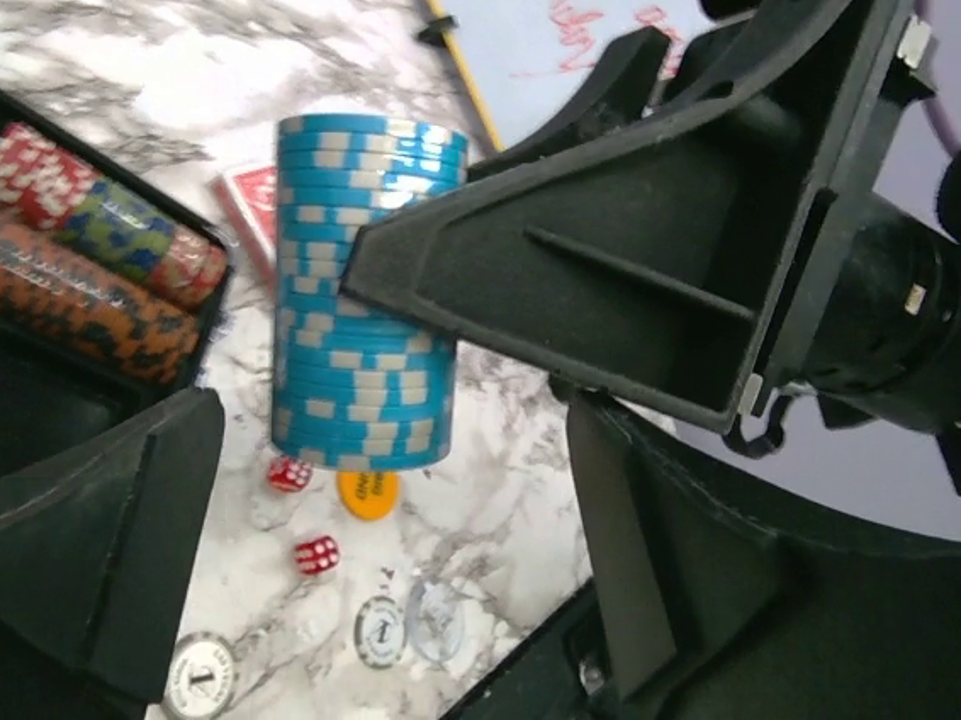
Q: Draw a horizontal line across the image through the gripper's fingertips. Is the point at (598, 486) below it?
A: yes
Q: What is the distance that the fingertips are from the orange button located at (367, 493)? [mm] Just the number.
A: 288
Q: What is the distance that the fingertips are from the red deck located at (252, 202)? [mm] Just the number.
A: 296
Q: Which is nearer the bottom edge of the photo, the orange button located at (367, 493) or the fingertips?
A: the orange button located at (367, 493)
